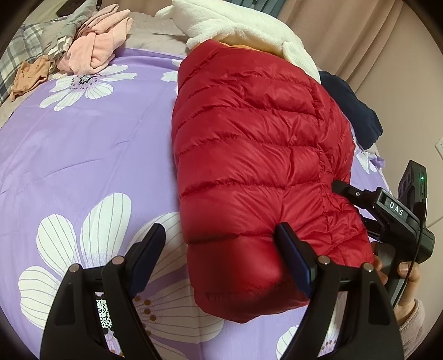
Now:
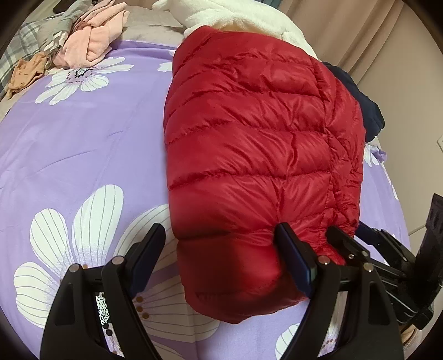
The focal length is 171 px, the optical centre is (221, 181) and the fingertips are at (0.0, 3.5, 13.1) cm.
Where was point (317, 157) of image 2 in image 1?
[311, 169]
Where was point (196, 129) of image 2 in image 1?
[207, 141]
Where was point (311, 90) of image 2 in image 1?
[308, 110]
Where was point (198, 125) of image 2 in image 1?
[208, 137]
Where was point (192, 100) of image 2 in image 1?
[201, 113]
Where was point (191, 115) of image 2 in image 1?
[201, 127]
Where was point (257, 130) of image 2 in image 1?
[262, 145]
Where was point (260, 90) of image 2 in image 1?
[264, 108]
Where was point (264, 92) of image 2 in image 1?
[267, 109]
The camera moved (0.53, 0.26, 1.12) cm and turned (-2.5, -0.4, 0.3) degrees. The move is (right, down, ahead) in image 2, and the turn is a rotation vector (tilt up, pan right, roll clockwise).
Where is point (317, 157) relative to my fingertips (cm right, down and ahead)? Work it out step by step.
In image 1: (311, 169)
Lens distortion: too large to triangulate
Depth by eye ≈ 11.1 cm
Right of the camera ≈ 7.1 cm
Down from the camera ≈ -1.8 cm
From the fingertips = (right, down, depth) − fingertips = (7.1, -1.8, 11.1) − (0.0, 3.5, 13.1) = (7.1, -5.3, -2.0) cm
Between the fingers? no
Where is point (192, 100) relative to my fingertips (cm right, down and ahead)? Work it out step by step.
In image 1: (201, 113)
Lens distortion: small
With the camera's turn undone = (201, 113) rotated by (2.5, 0.4, -0.3) degrees = (201, 104)
Shift in x = 201 − 192 = 9 px, too small to triangulate
Depth by eye ≈ 12.0 cm
Right of the camera ≈ -2.3 cm
Down from the camera ≈ -6.3 cm
From the fingertips = (right, down, depth) − fingertips = (-2.3, -6.3, 12.0) − (0.0, 3.5, 13.1) = (-2.3, -9.8, -1.1) cm
Between the fingers? no
